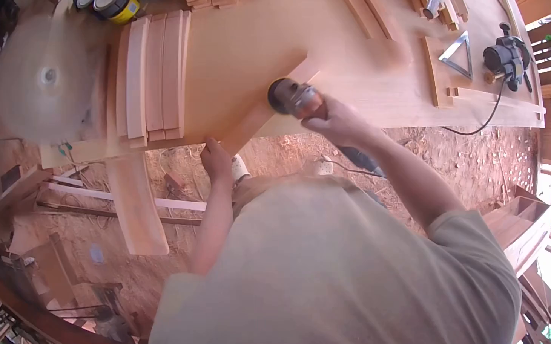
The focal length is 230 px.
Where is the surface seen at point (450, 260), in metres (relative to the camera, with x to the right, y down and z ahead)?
(0.184, 0.093, 0.177)

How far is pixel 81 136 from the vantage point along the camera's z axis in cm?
49.2

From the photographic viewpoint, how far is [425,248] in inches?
8.17

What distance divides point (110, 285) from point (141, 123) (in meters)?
1.550

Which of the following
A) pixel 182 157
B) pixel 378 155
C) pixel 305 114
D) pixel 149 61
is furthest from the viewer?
pixel 182 157

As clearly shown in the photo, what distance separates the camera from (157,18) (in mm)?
473

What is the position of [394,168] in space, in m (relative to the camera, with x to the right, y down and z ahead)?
(0.202, -0.006, 0.357)

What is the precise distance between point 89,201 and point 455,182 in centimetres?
276.6

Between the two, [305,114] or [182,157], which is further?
[182,157]

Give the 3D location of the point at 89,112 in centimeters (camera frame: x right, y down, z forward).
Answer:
(-51.7, -16.3, 47.4)

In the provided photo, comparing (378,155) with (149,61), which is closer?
(378,155)

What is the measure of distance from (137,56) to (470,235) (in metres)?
0.753

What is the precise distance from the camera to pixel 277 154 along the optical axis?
134.6 centimetres

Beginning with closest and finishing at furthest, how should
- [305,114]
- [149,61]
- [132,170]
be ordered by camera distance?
[305,114], [149,61], [132,170]

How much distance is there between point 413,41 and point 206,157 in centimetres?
67.1

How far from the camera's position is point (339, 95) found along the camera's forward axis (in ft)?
1.998

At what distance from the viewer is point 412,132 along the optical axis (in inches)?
51.93

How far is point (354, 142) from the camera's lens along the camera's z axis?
399 mm

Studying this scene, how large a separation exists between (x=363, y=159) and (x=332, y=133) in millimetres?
100

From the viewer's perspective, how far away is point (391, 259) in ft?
0.693

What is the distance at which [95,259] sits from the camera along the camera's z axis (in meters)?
1.271

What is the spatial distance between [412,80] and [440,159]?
1.166 metres
